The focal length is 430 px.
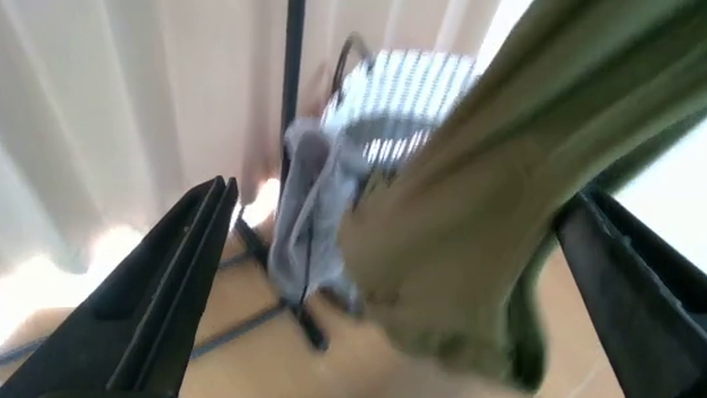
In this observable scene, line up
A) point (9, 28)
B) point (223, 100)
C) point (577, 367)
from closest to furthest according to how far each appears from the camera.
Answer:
1. point (9, 28)
2. point (223, 100)
3. point (577, 367)

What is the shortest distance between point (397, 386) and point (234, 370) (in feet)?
1.072

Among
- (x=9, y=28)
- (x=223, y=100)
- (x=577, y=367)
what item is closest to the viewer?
(x=9, y=28)

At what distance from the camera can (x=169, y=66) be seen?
2.319ft

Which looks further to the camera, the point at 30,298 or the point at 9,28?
the point at 30,298

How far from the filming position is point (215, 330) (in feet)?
2.874

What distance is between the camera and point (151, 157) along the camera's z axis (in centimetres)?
79.3

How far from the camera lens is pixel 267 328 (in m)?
0.895

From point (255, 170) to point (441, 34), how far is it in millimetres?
583

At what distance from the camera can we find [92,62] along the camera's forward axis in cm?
62.4

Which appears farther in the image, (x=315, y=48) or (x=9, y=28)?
(x=315, y=48)

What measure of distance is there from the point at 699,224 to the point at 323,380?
36.39 inches

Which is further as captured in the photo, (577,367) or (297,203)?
(577,367)

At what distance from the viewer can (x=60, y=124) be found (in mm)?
670

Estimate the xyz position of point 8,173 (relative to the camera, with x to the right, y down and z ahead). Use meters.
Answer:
(-0.521, -0.039, 0.653)

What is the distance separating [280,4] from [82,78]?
33.4 cm

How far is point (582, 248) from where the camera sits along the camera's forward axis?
0.146 metres

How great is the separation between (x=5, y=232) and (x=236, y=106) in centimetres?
44.9

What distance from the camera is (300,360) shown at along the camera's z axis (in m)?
0.865

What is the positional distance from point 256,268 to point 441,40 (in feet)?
2.412

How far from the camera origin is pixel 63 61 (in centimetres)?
60.9

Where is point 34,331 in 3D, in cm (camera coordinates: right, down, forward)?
(-60.7, 25.3, 81.7)

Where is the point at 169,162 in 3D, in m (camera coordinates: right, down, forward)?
(-0.356, -0.071, 0.836)
